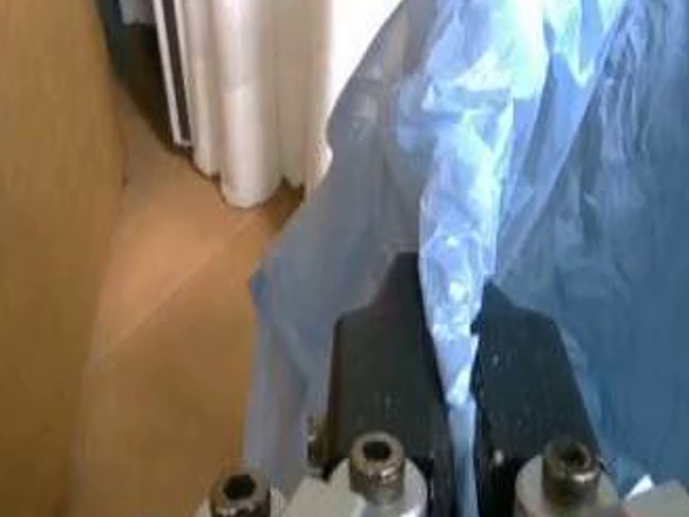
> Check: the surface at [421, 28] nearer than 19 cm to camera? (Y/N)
Y
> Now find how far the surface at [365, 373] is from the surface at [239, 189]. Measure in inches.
17.6 in
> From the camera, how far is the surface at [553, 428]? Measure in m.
About 0.095 m.
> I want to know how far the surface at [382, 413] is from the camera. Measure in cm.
Roughly 9.7 cm.
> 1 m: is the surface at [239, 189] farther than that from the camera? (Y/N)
N
